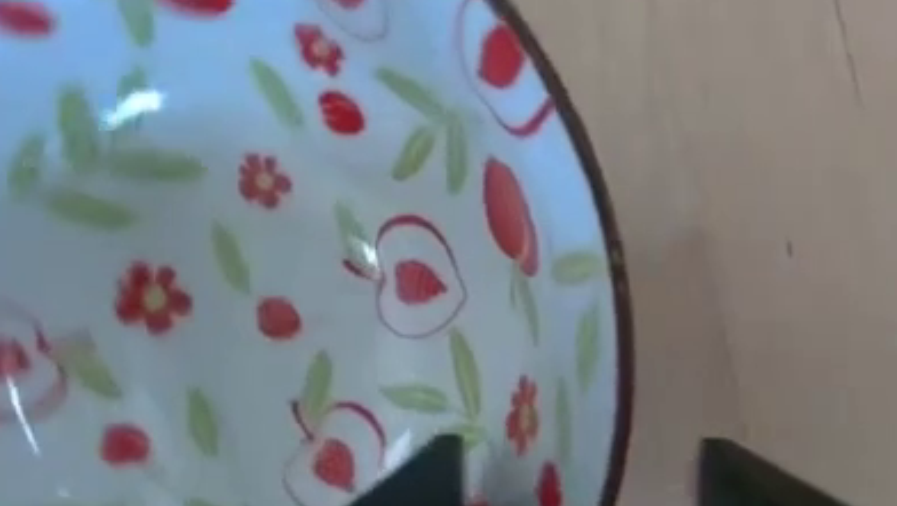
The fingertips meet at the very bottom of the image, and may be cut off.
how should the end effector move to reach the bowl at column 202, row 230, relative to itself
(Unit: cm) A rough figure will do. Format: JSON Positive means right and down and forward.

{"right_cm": -7, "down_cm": -3, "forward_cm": 3}

